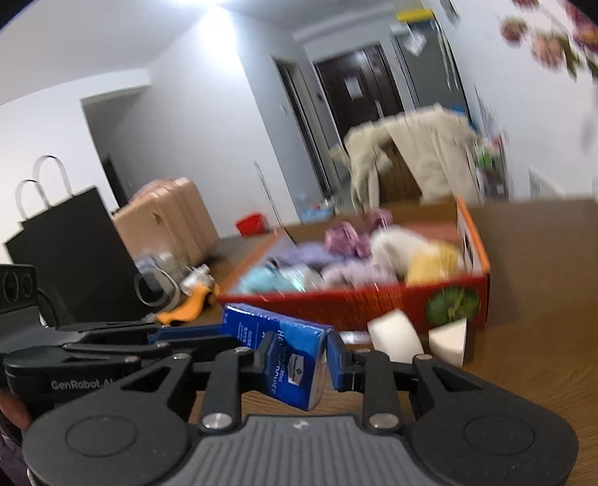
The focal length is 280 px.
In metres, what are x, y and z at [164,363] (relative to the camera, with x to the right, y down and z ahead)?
(-0.047, 0.041, 0.084)

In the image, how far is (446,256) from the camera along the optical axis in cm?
29.2

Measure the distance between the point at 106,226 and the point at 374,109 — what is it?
4.53 m

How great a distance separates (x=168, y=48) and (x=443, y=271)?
3.76 meters

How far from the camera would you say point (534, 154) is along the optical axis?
93.5cm

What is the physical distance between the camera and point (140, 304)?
59.1cm

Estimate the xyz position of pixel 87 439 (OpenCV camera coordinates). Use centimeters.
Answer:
(-4.4, 3.8, 3.4)

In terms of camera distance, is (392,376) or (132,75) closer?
(392,376)

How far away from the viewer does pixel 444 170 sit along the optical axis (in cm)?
92.5

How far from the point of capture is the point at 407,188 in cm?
104.5

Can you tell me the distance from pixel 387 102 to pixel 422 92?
6.017ft

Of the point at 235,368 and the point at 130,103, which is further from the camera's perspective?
the point at 130,103

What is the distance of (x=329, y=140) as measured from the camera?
4.30 m

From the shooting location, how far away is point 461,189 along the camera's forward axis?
35.27 inches

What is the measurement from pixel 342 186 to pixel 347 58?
2.21m

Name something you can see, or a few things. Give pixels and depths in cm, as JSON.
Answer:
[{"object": "black bag", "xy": [72, 259], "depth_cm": 43.1}]

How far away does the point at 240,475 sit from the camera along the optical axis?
34 mm

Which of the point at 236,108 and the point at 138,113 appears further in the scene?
the point at 138,113
